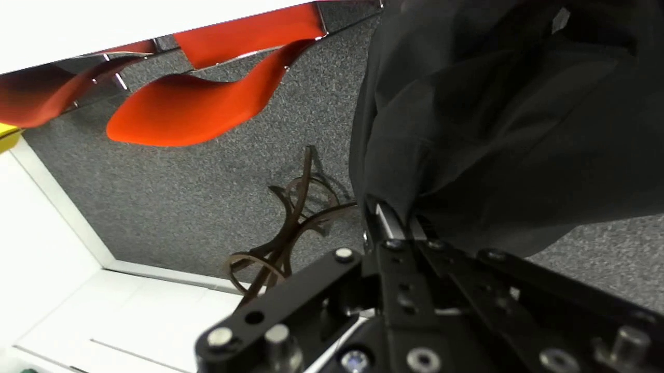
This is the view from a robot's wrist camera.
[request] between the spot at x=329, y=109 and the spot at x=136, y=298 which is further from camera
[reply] The spot at x=136, y=298.
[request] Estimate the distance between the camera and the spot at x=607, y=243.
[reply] 1.31 m.
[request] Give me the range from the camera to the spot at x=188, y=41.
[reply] 0.96 m.
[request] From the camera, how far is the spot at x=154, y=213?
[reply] 2.42 m.
